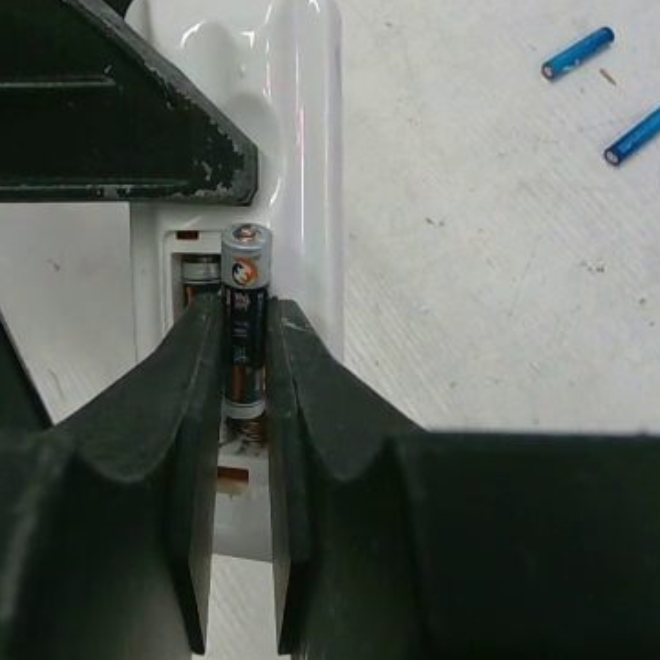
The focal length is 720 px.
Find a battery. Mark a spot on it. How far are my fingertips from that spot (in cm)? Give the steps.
Where the fingertips would meet: pixel (243, 317), depth ≈ 14.9 cm
Battery: pixel (247, 245), depth ≈ 14.0 cm
Forward = object depth - fingertip depth = 14.0 - 14.9 = -0.9 cm
Right of the fingertips ≈ 0.1 cm
Down from the fingertips ≈ -1.5 cm
Distance = sqrt(forward^2 + right^2 + down^2) = sqrt((-0.9)^2 + 0.1^2 + (-1.5)^2) = 1.8 cm
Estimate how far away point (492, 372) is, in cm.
33.8
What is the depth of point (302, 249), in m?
0.150
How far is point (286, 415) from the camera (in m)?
0.089
